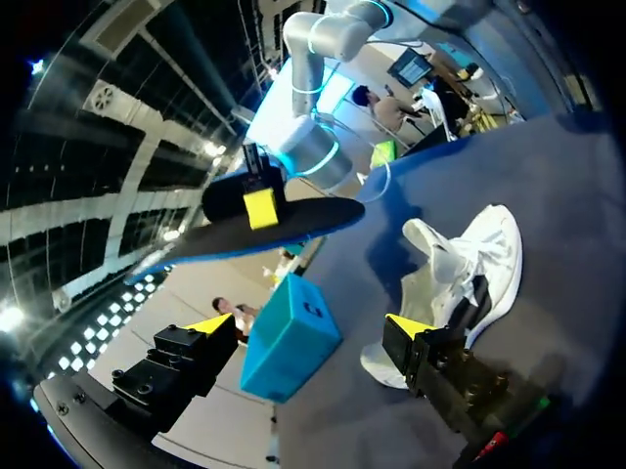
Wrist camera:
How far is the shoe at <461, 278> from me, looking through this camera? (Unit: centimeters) 17.3 cm
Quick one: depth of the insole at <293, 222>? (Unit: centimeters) 16.5 cm
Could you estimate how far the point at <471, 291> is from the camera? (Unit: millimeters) 173 mm
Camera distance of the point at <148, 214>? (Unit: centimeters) 421.9 cm
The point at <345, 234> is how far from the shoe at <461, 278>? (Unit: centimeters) 72.9 cm
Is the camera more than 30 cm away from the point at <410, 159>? yes
